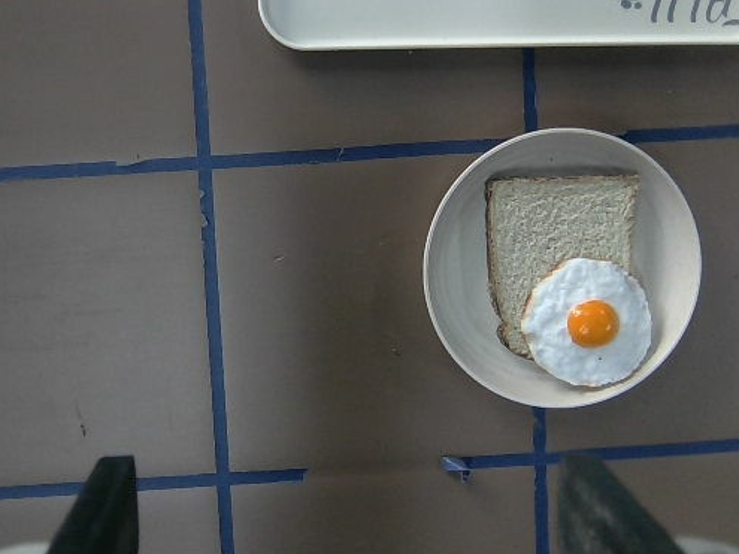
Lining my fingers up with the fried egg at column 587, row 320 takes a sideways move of 8 inches right.
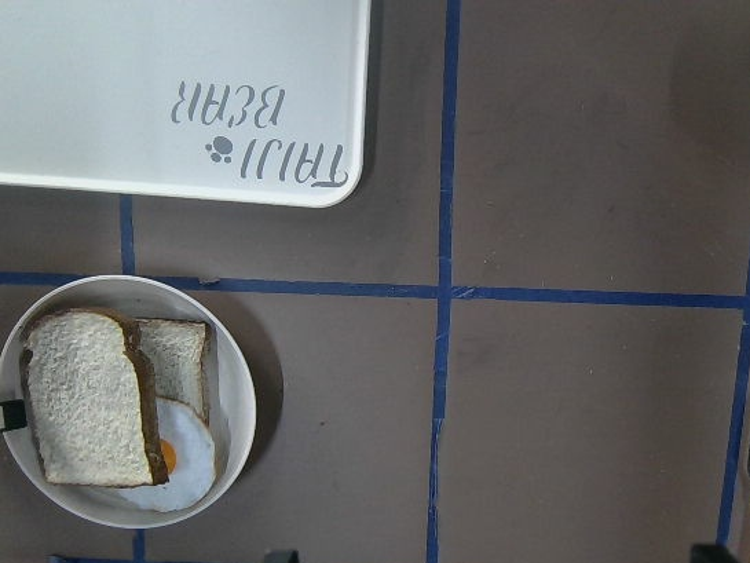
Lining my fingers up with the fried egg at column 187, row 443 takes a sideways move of 8 inches left.
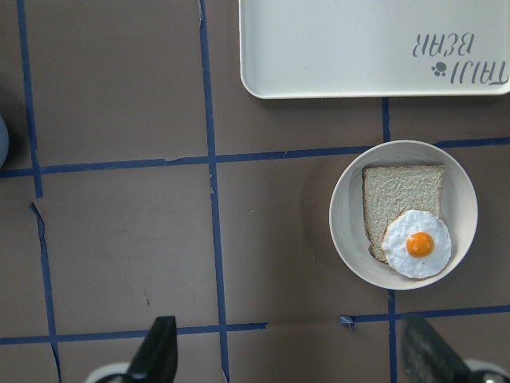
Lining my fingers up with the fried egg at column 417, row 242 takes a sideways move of 8 inches right.
